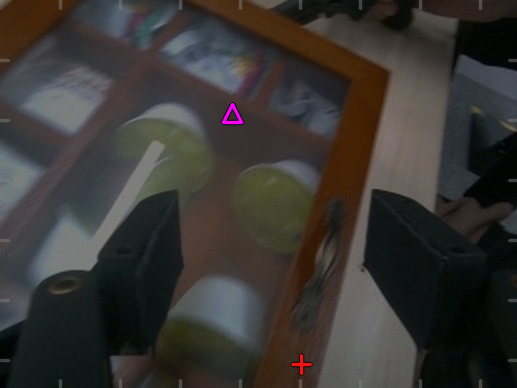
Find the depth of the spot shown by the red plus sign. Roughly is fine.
about 0.14 m

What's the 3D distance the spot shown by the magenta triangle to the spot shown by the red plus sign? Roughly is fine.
about 0.13 m

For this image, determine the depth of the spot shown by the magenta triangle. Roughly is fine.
about 0.20 m

